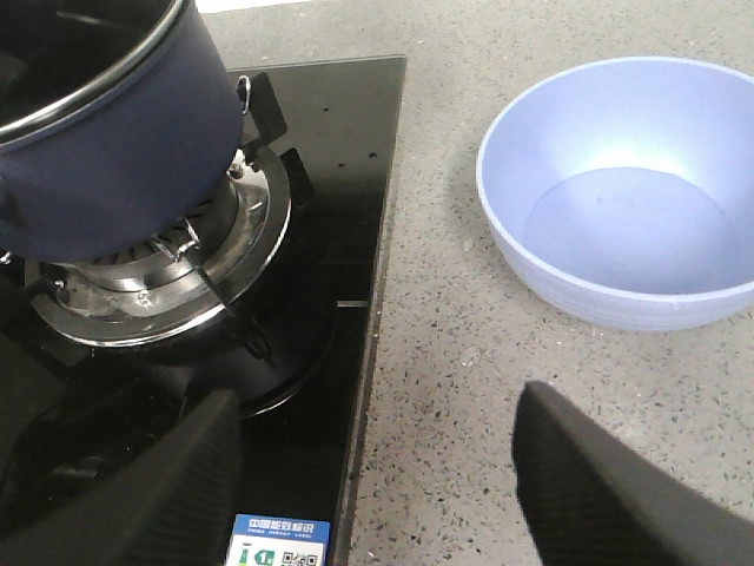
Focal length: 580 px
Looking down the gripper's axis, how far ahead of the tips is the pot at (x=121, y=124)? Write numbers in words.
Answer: Sixteen centimetres.
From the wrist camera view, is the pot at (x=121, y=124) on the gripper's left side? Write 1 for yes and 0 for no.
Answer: 1
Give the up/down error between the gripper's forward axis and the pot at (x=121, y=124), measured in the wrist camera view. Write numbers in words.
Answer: Four centimetres up.
